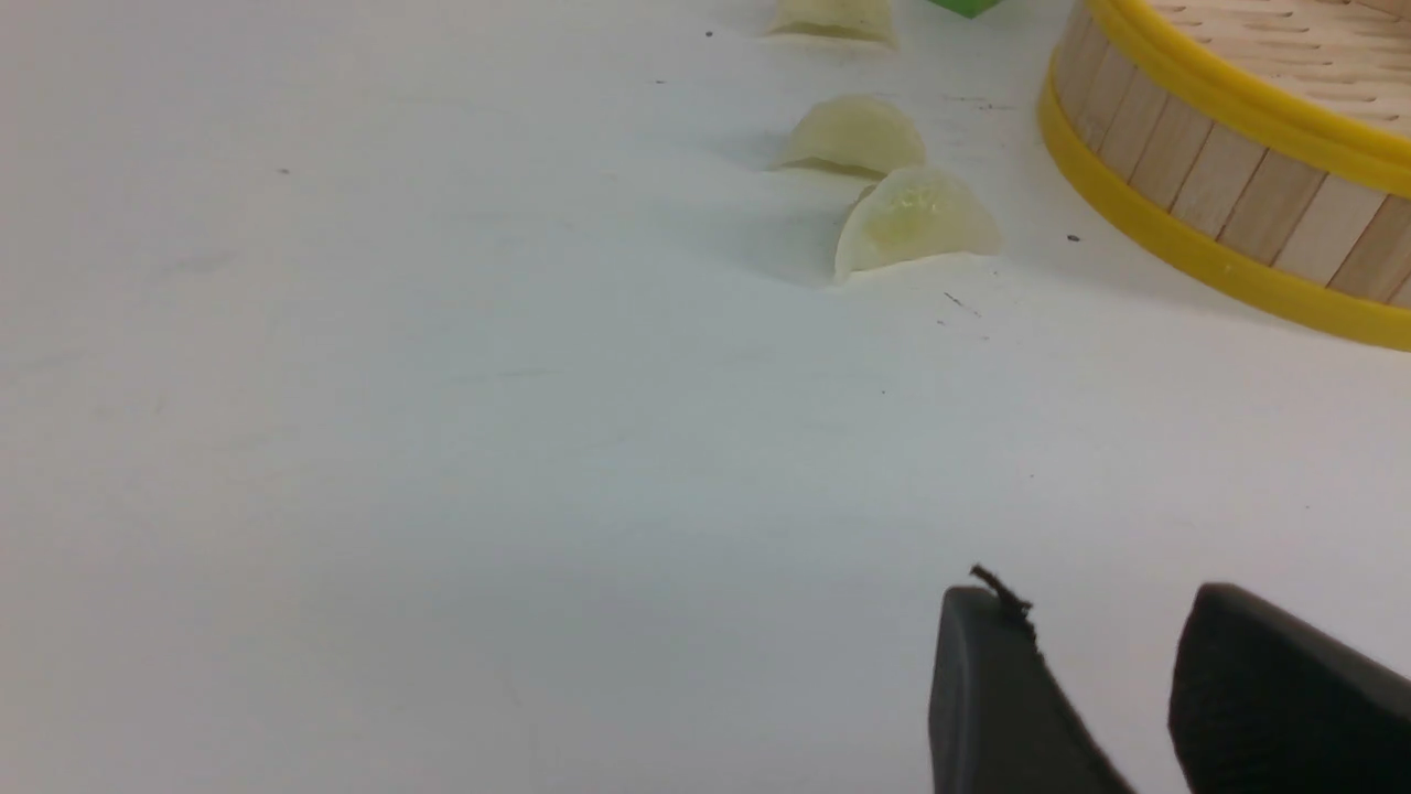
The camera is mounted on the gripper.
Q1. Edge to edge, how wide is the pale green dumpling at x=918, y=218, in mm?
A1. 31 mm

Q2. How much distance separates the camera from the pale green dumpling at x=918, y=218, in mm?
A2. 347 mm

